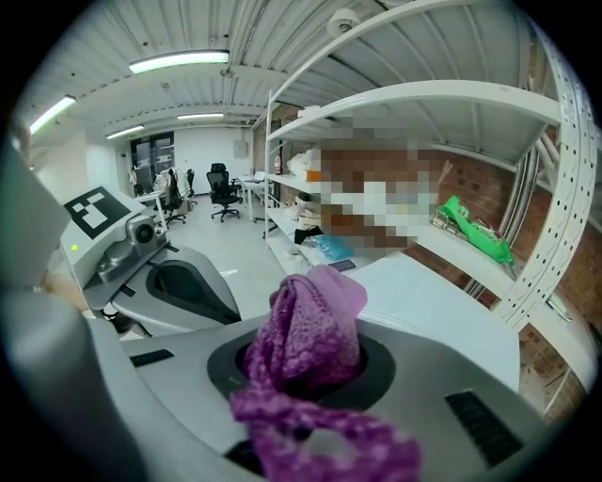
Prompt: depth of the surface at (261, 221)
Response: 279 centimetres.

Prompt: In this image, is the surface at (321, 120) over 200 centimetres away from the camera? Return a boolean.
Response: False

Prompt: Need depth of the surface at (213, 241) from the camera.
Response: 208 centimetres.

